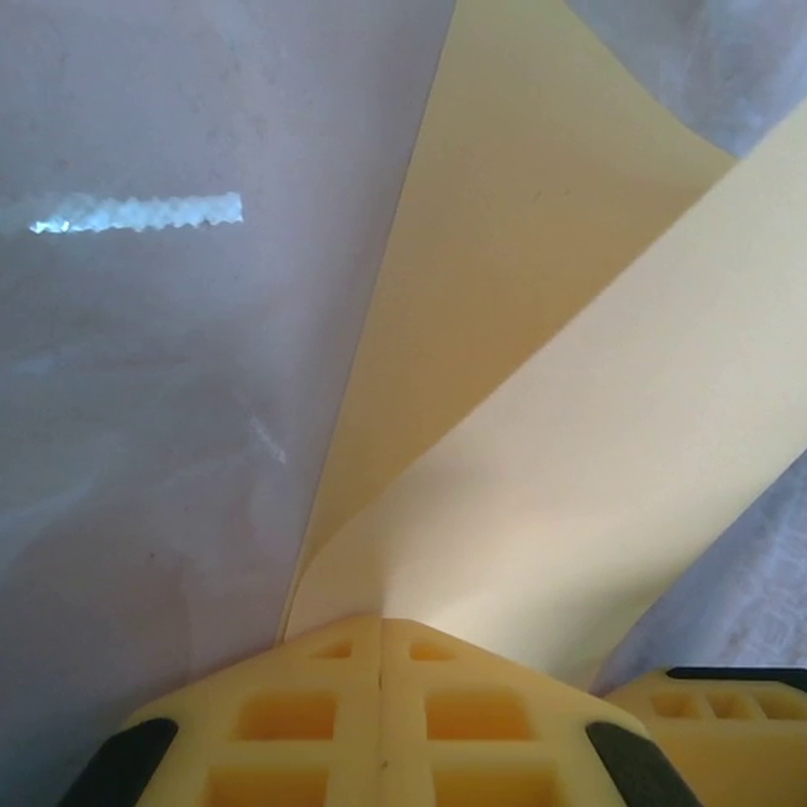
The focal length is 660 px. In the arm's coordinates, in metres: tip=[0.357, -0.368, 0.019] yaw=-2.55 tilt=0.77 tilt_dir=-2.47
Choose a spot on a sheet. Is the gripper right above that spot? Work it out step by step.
Sheet: pixel (572, 422)
Going straight down, the gripper lands at: (372, 643)
Offset right in the image ≈ 0.043 m
Offset up in the image ≈ 0.023 m
Image right, in the arm's axes = (cos(yaw), sin(yaw)) = (cos(-2.55), sin(-2.55)) = (-0.830, -0.558)
Image up, in the arm's axes = (-sin(yaw), cos(yaw)) = (0.558, -0.830)
Move = offset right × image right + offset up × image up = 0.043 × (-0.830, -0.558) + 0.023 × (0.558, -0.830) = (-0.023, -0.043) m
Goal = tip + move = (0.357, -0.368) + (-0.023, -0.043) = (0.334, -0.411) m
Distance to move = √((-0.023)² + (-0.043)²) = 0.049 m
Lined up (within 0.02 m)? 0.049 ≥ 0.02, so no
